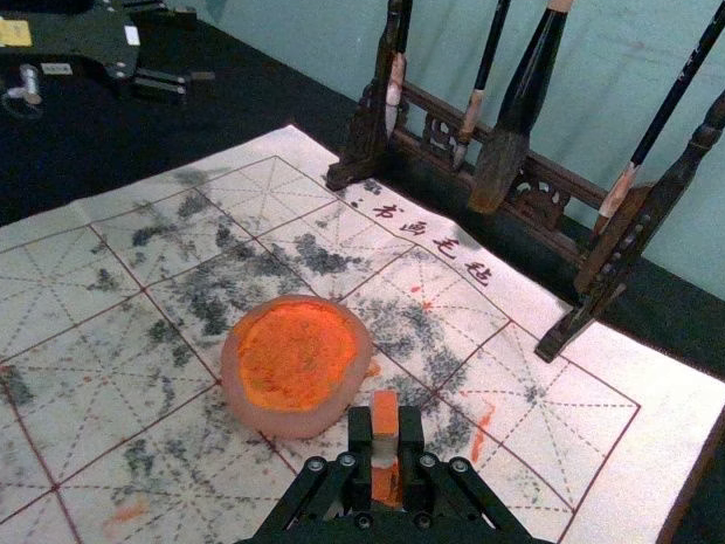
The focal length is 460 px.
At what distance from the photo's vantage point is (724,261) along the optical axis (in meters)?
0.377

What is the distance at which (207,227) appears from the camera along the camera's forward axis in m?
0.402

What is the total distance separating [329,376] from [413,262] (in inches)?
5.25

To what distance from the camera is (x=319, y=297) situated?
33.2 centimetres

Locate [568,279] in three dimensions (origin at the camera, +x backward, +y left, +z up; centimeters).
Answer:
(-39.3, -17.7, -0.6)

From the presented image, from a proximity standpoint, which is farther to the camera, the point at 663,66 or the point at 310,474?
the point at 663,66

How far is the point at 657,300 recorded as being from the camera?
1.255ft

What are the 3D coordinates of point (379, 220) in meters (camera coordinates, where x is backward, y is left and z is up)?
(-0.429, -0.016, 0.048)

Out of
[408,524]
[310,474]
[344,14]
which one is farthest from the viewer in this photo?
[344,14]

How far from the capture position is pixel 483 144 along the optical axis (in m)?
0.327

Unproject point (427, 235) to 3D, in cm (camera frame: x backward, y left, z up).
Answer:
(-40.9, -5.7, 3.2)

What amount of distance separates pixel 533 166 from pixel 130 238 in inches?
12.77

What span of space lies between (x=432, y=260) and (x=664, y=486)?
21.5cm

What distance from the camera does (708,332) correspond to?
1.180 ft

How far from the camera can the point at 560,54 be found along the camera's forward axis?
406 millimetres

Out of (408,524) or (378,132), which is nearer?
(408,524)

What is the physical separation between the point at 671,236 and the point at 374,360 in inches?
11.36

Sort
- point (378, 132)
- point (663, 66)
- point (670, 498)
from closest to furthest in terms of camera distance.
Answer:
point (670, 498) < point (663, 66) < point (378, 132)

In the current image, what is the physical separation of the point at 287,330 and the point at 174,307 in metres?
0.089

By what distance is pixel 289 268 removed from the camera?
0.375 meters

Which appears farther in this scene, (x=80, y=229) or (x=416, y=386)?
(x=80, y=229)

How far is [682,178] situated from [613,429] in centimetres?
16.0

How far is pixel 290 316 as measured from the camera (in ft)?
1.049
